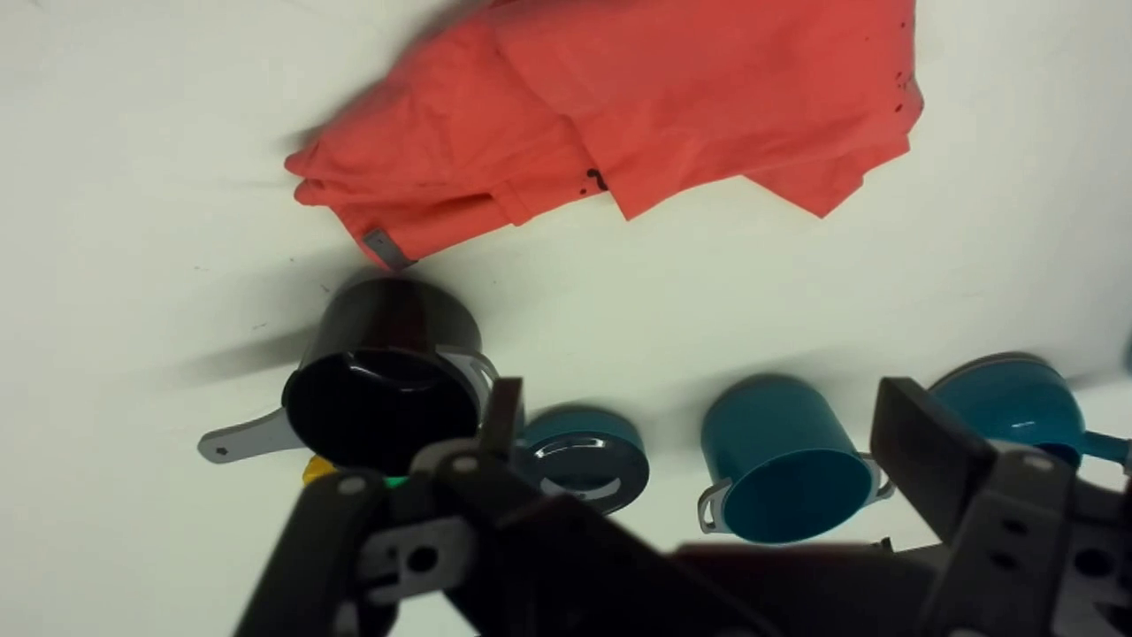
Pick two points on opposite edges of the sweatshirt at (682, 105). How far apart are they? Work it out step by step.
Actual size ≈ 31.6 cm
Endpoints: (301, 148), (914, 79)
Size in pixels = sqrt((914 - 301)^2 + (148 - 79)^2) = 617 px
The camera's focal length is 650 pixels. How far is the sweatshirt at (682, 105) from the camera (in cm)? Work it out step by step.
Depth = focal length * actual size / size in pixels = 650 * 31.6 / 617 = 33.3 cm
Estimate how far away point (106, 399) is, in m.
0.470
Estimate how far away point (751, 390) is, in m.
0.503
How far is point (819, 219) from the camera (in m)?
0.429
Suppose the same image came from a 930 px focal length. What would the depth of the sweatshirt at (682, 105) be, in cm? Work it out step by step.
Depth = focal length * actual size / size in pixels = 930 * 31.6 / 617 = 47.6 cm
